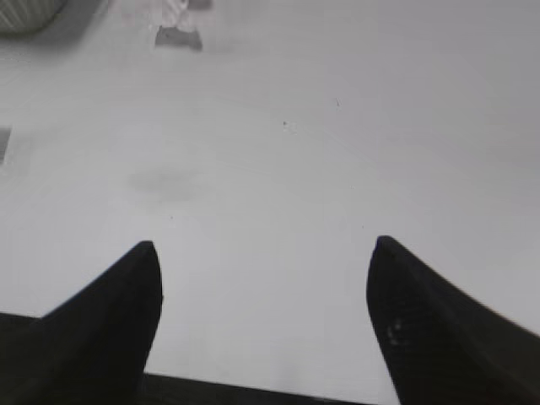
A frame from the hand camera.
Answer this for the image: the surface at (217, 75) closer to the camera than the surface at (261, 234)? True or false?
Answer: False
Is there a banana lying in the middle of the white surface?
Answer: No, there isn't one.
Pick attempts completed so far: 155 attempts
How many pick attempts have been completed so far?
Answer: 155 attempts
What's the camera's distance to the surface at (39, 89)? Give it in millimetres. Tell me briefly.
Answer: Looks like 358 millimeters.
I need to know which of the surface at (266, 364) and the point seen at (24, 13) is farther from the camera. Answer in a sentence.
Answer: The point seen at (24, 13) sits farther back.
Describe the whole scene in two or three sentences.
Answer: A mostly bare white surface fills the view, with a few small dark specks on it. Two dark gripper fingers reach in from the bottom corners. Along the top and left edges, a ridged object and a few other items are only partly visible.
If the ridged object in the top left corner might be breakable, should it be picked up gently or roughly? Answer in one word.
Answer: Gently
